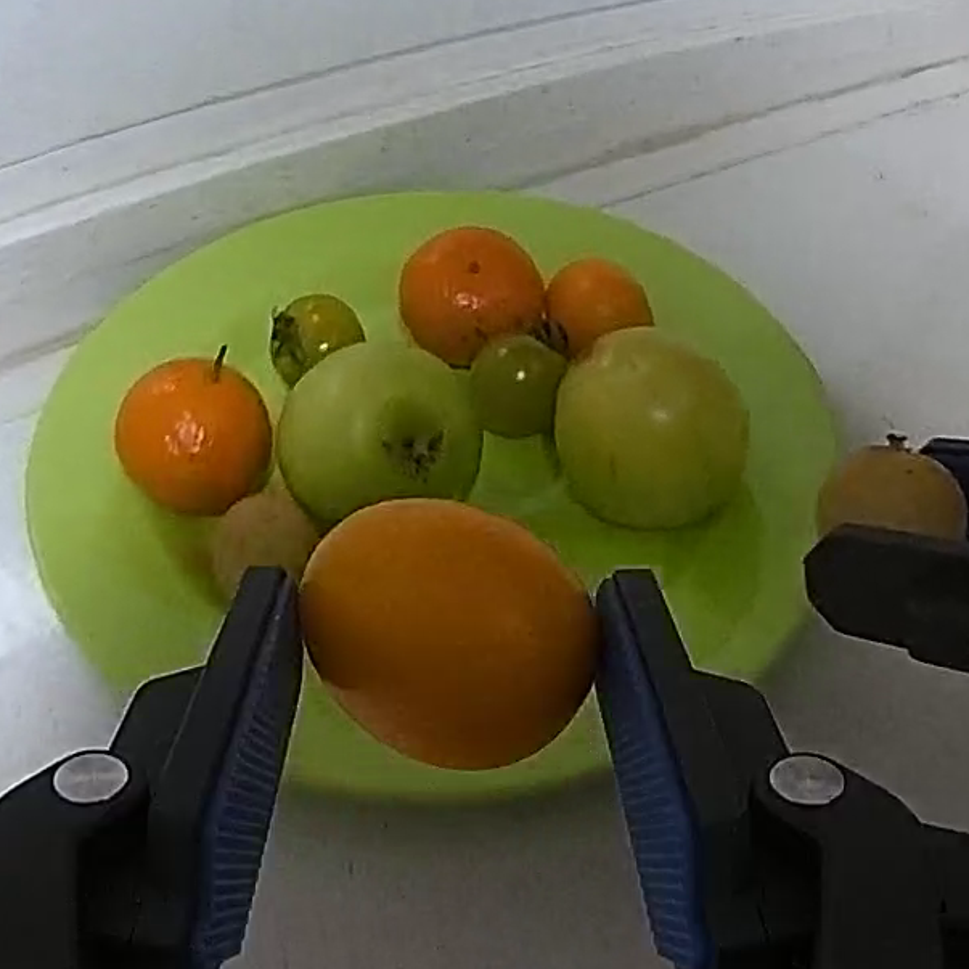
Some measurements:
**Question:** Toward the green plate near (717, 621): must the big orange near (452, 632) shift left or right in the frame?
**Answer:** right

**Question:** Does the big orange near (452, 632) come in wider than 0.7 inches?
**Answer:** yes

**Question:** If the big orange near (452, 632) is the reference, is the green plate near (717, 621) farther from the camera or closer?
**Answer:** farther

